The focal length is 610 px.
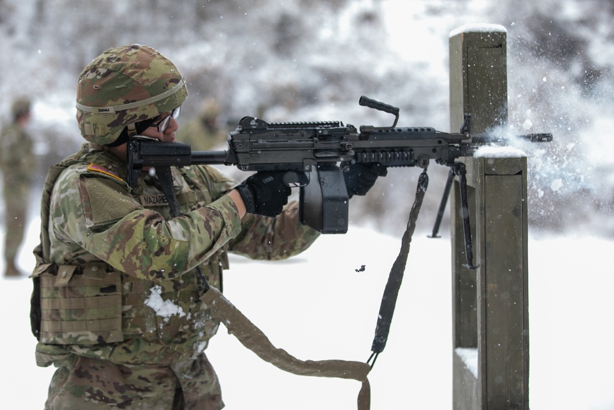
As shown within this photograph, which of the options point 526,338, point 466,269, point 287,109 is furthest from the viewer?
point 287,109

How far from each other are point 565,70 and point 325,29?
21.4ft

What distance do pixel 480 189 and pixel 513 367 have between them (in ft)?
2.09

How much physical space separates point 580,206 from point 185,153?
6.22 metres

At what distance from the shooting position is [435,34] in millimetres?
10594

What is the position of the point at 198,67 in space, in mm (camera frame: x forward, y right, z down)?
(10953, -1933, -2453)

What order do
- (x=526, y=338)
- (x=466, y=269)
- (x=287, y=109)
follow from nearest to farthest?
1. (x=526, y=338)
2. (x=466, y=269)
3. (x=287, y=109)

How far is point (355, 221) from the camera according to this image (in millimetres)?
8633

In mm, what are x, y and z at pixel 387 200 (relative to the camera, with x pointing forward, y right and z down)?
(8875, 1158, -62)

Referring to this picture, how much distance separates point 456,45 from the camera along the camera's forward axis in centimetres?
238

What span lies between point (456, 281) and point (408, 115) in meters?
7.47

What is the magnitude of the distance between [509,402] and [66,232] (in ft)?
5.47

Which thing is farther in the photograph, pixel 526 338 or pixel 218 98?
pixel 218 98

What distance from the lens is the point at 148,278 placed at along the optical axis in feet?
6.66

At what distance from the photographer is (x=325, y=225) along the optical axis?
2.36 metres

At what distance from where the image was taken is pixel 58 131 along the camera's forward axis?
11.7m

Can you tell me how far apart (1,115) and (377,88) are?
6.99 meters

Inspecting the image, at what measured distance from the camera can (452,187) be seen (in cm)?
276

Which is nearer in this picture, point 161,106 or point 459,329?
point 161,106

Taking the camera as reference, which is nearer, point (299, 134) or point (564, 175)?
point (299, 134)

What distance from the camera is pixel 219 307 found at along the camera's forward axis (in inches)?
95.2

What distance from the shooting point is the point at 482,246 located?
212 cm

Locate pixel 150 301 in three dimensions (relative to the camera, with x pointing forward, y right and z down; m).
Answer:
(2.31, -0.59, 0.36)
